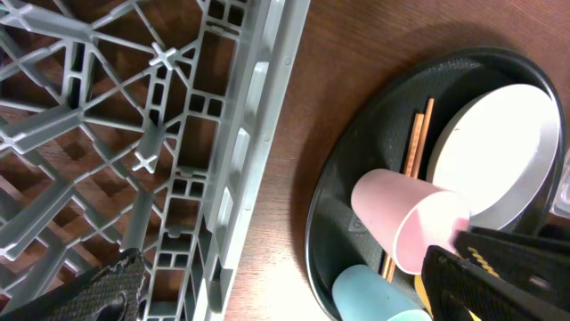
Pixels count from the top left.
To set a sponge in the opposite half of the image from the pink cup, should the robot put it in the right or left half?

left

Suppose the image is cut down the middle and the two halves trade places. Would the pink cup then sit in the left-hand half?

yes

